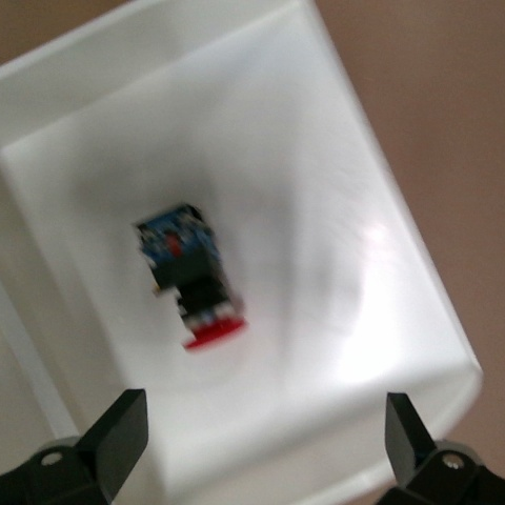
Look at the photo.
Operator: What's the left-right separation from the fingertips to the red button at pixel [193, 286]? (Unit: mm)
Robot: 49 millimeters to the left.
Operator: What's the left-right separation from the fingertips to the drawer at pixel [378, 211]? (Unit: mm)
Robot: 62 millimeters to the right.
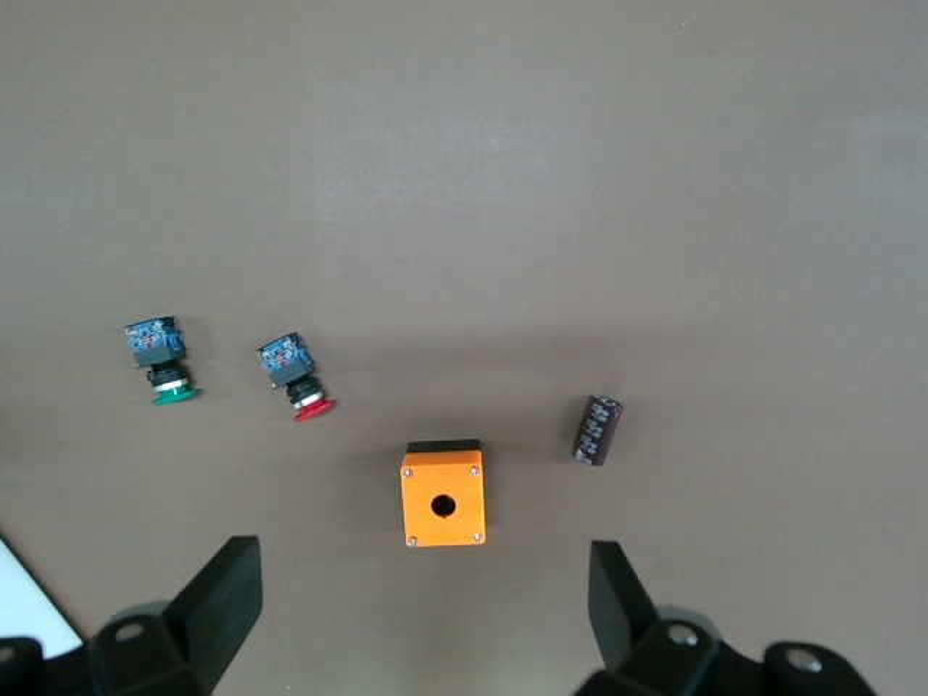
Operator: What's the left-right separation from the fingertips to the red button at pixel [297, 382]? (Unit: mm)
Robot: 143 millimeters to the left.
